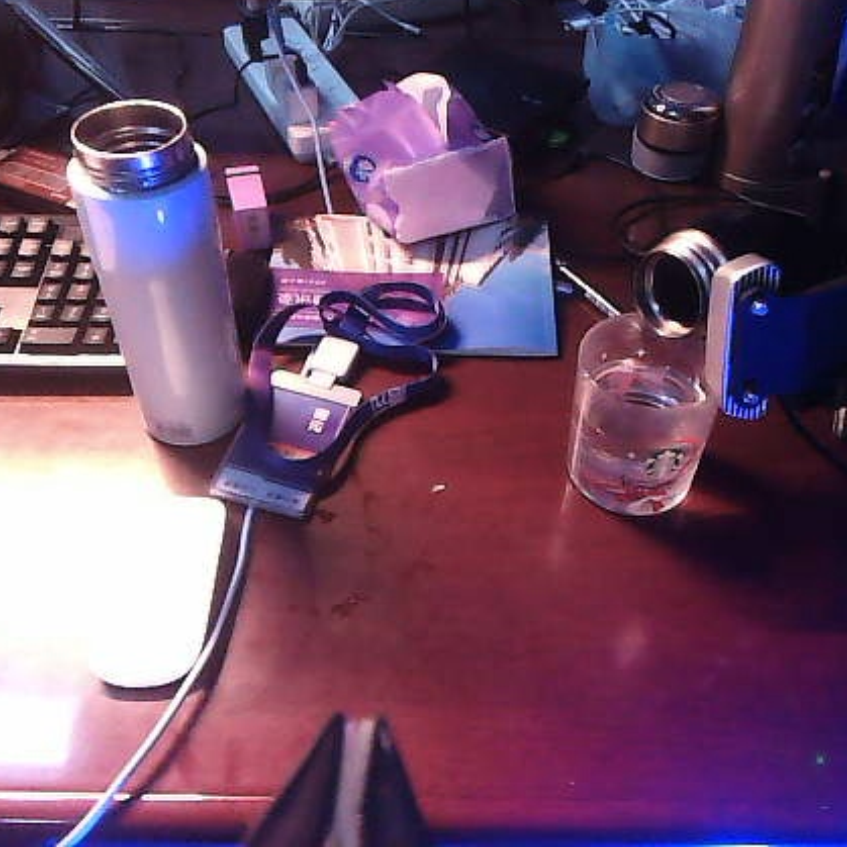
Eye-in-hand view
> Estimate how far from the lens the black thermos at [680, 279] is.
446 mm
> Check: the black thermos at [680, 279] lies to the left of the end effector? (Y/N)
N
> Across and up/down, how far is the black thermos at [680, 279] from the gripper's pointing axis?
right 120 mm, then down 101 mm
